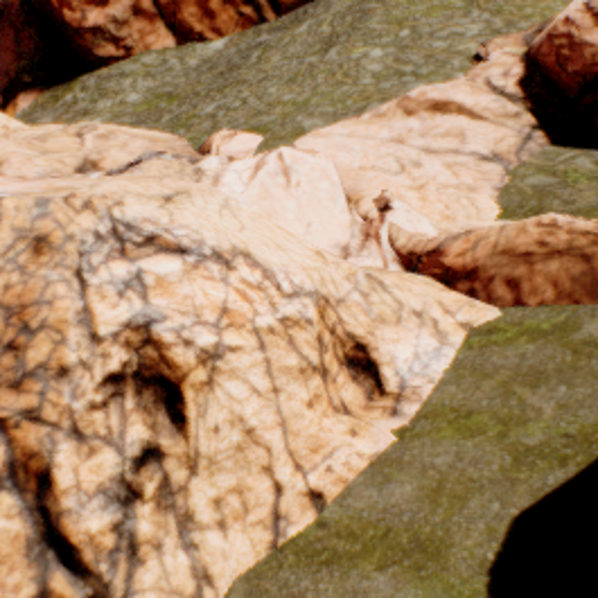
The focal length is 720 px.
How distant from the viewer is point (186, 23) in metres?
48.6

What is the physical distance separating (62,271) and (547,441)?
847cm

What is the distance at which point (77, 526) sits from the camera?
34.7ft

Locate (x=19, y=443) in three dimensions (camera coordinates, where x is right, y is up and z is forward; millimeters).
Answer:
(-4084, -2080, 10608)

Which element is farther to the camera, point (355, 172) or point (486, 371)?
point (355, 172)

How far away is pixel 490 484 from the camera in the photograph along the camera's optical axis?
11.8 m

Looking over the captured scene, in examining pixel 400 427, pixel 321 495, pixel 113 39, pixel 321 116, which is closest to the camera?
pixel 321 495

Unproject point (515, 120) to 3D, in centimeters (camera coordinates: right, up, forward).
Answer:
(763, 633, 2523)

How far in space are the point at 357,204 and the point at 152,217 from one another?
30.1ft

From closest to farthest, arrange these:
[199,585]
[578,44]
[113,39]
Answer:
[199,585]
[578,44]
[113,39]

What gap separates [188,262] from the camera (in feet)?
41.3

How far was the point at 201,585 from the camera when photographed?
11489 millimetres

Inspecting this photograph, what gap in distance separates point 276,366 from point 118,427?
2.94 meters

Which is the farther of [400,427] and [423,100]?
[423,100]

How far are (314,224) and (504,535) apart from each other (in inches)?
415

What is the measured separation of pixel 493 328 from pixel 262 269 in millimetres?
5641

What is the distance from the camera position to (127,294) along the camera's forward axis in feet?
38.6

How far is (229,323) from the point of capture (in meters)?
12.5

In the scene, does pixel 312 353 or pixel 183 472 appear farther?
pixel 312 353

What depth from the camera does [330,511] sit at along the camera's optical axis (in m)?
12.5

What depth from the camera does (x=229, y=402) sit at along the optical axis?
1217cm

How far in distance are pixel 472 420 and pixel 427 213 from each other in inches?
347

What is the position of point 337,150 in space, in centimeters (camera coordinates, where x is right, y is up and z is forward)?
(128, 499, 2371)
